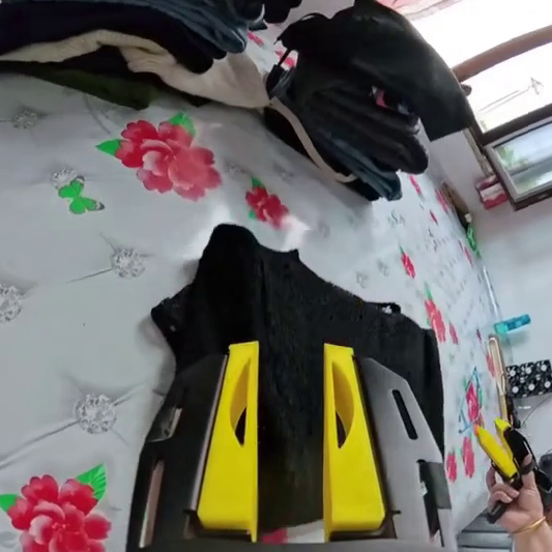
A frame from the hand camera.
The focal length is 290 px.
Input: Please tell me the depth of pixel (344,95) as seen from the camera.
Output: 50.0 cm
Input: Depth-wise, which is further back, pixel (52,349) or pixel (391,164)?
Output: pixel (391,164)
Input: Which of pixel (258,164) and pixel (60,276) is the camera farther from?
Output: pixel (258,164)
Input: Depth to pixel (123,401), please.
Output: 20.3 cm
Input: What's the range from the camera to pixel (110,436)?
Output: 18.3 cm
